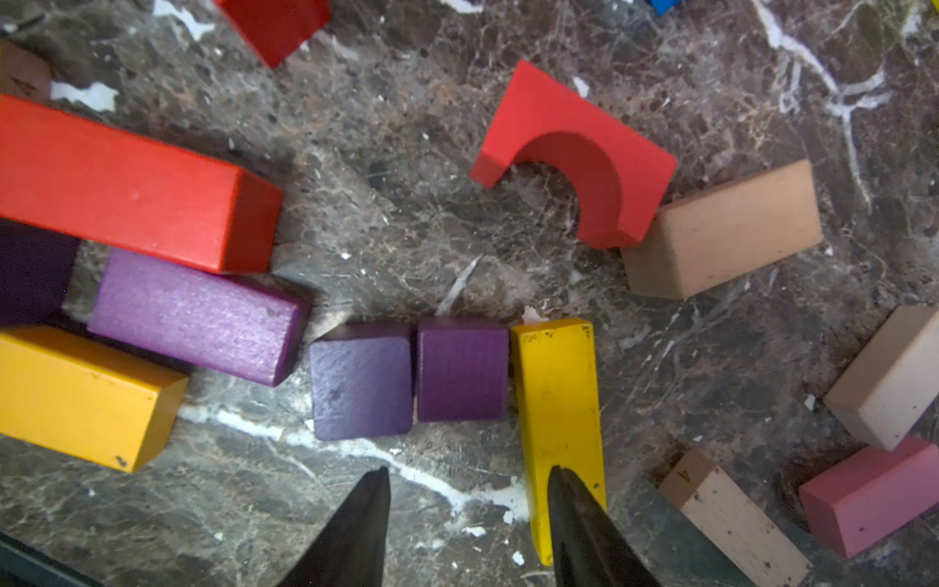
Input: The spot occupied by the yellow bar at pixel (559,395) is where the purple bar at pixel (198,314) needs to end up; what move in the camera's left/right, up/down and forward/back directions gets it there? [cm]
Output: 12.2 cm right, 3.0 cm down and 2.1 cm forward
Input: The red arch stays put; if you carried the purple bar at pixel (198,314) there, would you move it right or left across the image?
Output: right
Input: Where the plain block at pixel (722,228) is the reference, is the red arch right or left of it in the photo?
Output: left
Input: is the plain block at pixel (722,228) more than 5.9 cm across
Write 1 for yes and 0 for no.
Output: 0
Input: With respect to the picture, does the plain block at pixel (722,228) head down or up to reach the yellow bar at pixel (559,395)?
Output: down
Input: On screen, must the purple bar at pixel (198,314) move down or up to reach the red arch?
Output: up
